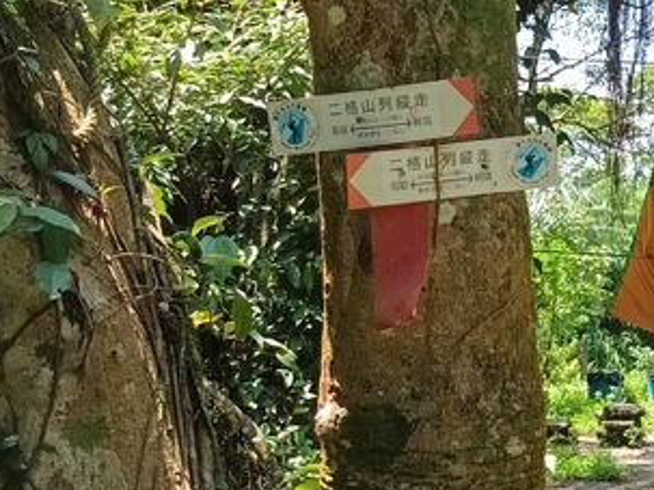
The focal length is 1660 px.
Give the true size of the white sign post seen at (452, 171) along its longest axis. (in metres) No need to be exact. 0.2 m
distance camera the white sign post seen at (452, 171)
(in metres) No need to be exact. 1.6 m
